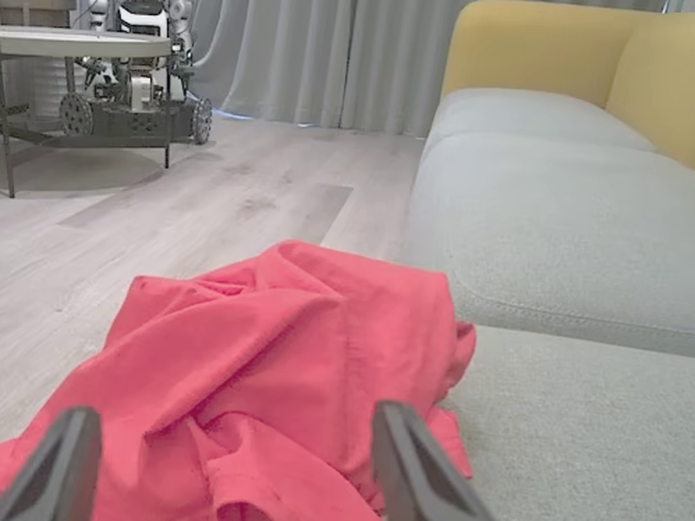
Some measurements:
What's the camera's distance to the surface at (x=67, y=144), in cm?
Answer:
The surface at (x=67, y=144) sits about 256.1 centimeters away.
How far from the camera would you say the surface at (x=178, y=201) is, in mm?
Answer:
Roughly 2161 millimeters.
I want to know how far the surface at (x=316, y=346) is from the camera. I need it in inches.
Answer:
Maybe 11.6 inches.
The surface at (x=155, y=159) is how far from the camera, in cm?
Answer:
That's 266.6 centimeters.
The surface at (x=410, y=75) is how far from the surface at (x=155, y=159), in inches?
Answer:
It comes to 63.9 inches.
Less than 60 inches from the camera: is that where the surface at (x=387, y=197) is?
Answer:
No.
